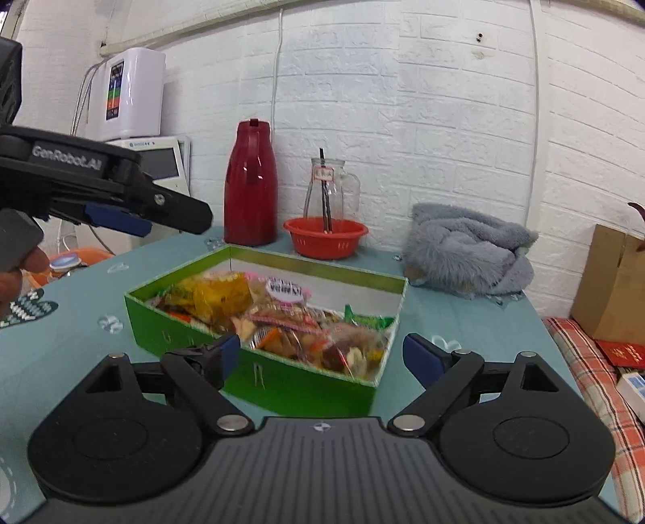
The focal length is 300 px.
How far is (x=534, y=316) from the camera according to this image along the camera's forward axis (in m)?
0.424

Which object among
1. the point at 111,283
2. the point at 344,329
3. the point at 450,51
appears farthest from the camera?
the point at 450,51

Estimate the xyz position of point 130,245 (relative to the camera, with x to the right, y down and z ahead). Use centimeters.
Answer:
(-54.4, -4.8, 72.4)

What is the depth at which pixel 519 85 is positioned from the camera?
0.497 metres

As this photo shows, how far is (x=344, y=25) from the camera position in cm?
58.3

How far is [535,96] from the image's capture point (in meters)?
0.490

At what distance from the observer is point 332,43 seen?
609 mm

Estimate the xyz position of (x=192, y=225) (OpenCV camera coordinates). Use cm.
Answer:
(-6.8, -1.9, 14.5)

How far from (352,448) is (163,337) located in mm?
277

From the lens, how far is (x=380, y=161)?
67.3cm

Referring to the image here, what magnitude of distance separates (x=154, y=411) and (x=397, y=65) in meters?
0.756

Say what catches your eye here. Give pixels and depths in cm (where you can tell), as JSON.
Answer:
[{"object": "green box", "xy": [194, 335], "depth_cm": 24.3}, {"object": "glass jug", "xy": [329, 190]}, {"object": "grey fluffy cloth", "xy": [468, 254], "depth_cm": 47.7}, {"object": "red thermos", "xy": [250, 186], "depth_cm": 65.8}, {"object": "orange basin", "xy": [325, 238], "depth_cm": 59.1}]

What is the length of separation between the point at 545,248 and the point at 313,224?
577 millimetres

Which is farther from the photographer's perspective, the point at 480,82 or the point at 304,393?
the point at 480,82

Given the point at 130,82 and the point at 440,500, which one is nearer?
the point at 440,500

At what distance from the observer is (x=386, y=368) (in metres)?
0.309

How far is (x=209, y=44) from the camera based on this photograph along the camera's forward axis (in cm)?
70.2

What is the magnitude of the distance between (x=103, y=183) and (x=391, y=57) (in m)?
0.713
